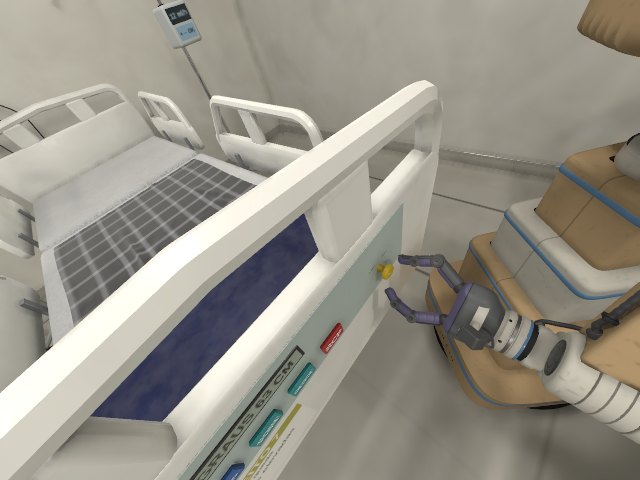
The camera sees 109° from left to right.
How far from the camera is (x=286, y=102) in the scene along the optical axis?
2.443 meters

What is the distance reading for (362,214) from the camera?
31.1 cm

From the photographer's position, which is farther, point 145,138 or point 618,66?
point 145,138

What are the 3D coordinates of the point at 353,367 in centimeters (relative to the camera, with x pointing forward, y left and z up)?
(100.1, -14.5, -55.3)

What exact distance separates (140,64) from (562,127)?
275.9cm

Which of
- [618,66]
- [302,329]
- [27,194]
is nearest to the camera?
[302,329]

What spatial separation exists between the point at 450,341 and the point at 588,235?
563 mm

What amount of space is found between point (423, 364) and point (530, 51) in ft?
5.101

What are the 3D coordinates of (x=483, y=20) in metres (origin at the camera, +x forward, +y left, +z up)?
(1.148, -0.814, 1.092)

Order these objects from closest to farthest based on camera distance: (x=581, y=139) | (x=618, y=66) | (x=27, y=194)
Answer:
(x=618, y=66) < (x=581, y=139) < (x=27, y=194)

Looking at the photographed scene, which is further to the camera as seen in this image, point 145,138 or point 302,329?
point 145,138

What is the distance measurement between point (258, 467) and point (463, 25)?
1.904 m

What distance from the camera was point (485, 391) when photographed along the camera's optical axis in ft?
2.297

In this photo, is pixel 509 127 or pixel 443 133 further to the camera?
pixel 443 133

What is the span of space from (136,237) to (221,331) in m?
0.622

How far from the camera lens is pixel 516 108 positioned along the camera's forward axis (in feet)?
4.245

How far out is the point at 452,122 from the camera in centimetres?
155.1

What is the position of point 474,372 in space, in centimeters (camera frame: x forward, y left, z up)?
(73.6, -49.3, -42.3)

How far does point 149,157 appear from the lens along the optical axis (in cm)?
144.6

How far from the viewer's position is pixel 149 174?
4.163 ft

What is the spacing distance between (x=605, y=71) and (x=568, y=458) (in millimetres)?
1532

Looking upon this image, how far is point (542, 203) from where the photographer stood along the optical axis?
20.65 inches

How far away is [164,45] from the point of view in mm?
1769
